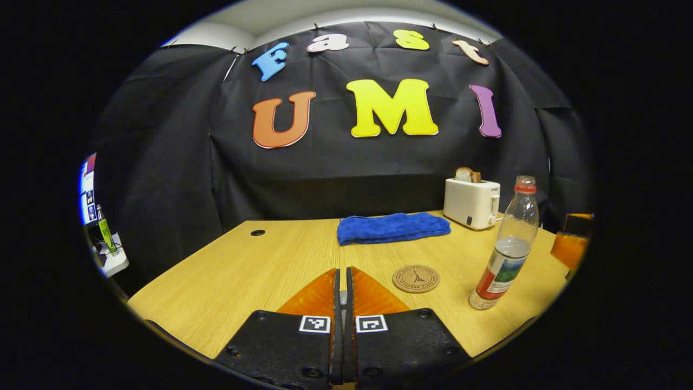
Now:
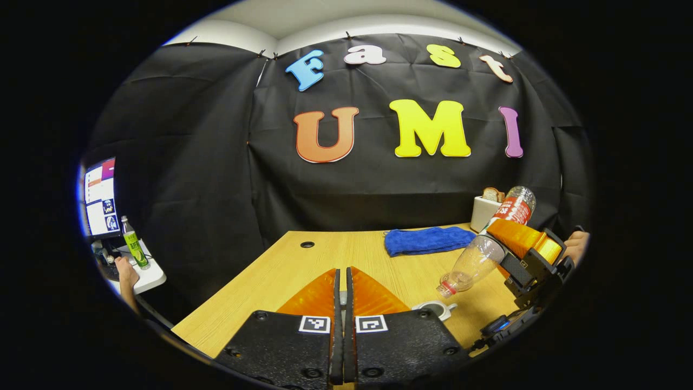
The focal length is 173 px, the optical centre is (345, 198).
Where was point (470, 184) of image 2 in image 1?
[439, 164]
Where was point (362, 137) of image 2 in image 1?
[318, 120]
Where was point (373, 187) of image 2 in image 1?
[327, 171]
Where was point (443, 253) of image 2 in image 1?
[404, 242]
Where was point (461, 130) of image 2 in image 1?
[426, 108]
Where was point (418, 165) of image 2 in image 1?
[378, 145]
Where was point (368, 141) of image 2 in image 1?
[324, 123]
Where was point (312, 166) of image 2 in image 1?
[266, 152]
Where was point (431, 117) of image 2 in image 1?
[391, 95]
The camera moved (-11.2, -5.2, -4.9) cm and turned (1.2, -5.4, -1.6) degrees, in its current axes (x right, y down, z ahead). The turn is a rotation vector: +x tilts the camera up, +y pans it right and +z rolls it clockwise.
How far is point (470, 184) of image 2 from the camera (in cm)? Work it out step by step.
In image 1: (439, 164)
Lens distortion: too large to triangulate
Estimated depth ≈ 58.7 cm
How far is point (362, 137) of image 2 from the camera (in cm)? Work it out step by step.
In image 1: (318, 120)
Lens distortion: too large to triangulate
Estimated depth ≈ 67.3 cm
